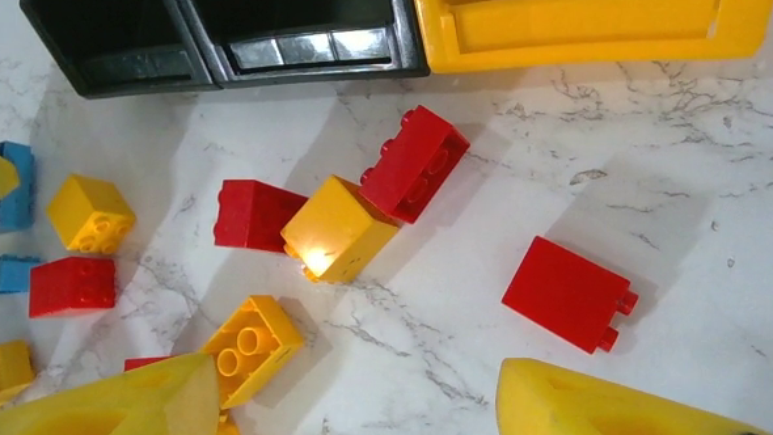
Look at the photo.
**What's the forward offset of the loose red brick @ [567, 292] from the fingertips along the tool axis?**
9.5 centimetres

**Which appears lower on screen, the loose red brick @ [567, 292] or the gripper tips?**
the gripper tips

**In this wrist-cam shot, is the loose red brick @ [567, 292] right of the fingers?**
yes

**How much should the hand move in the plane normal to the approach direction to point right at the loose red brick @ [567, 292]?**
right: 8.1 centimetres, then down: 5.0 centimetres

